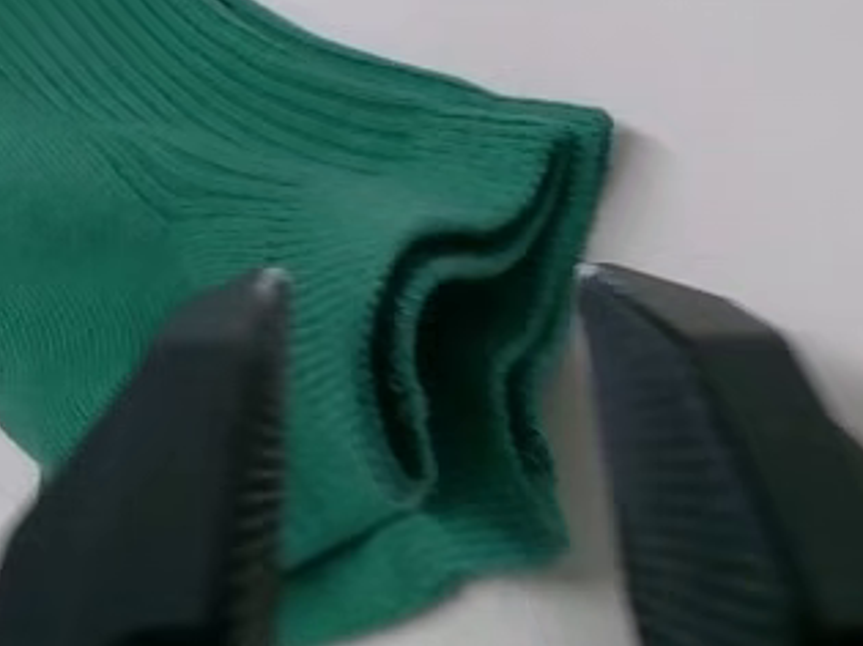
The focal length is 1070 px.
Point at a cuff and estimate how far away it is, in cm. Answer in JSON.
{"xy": [475, 310], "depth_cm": 13.1}
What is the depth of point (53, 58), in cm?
19.3
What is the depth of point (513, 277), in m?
0.136
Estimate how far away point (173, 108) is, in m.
0.176
